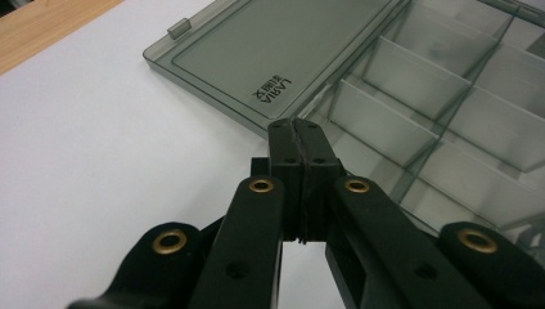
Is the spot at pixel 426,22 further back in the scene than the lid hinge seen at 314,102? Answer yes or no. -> yes
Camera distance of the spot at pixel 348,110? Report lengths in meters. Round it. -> 0.18 m
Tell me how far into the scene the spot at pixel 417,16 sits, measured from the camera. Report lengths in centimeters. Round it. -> 21 cm
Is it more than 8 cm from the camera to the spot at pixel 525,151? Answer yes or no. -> yes
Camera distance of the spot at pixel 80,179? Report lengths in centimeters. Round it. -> 18 cm
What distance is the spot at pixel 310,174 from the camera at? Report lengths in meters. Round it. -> 0.08 m
